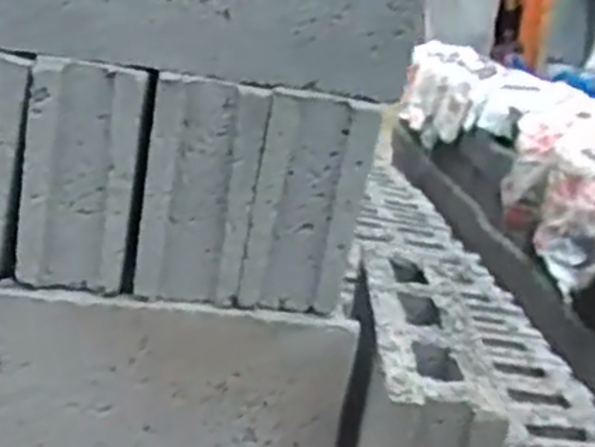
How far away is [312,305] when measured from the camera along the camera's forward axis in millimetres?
809

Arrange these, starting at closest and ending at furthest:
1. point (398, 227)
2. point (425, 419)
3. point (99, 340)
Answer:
point (425, 419)
point (99, 340)
point (398, 227)

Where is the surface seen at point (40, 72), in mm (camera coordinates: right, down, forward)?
(-217, -127, 722)

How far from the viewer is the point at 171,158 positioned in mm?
753

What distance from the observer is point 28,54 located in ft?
2.417

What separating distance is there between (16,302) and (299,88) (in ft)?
1.041

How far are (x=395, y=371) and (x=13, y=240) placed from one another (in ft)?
1.165

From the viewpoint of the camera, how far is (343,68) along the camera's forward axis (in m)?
0.772

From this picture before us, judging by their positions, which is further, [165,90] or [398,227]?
[398,227]

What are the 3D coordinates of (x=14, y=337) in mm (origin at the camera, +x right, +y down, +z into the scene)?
(-259, 105, 774)

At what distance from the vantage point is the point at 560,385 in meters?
1.275

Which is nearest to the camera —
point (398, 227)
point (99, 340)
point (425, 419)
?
point (425, 419)

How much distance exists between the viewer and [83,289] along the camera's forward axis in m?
0.777

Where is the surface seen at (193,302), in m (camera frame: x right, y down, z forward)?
(-0.095, 0.072, 0.790)

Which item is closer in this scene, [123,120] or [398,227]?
[123,120]

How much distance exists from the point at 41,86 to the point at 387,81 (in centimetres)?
29.9

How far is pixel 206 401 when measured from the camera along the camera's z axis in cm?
80.9

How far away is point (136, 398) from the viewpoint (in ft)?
2.638

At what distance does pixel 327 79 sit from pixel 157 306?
0.254m

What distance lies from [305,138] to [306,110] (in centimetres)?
2.7

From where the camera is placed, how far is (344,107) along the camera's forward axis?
29.68 inches

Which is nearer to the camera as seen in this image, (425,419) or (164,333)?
(425,419)

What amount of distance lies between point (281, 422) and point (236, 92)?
31.4cm
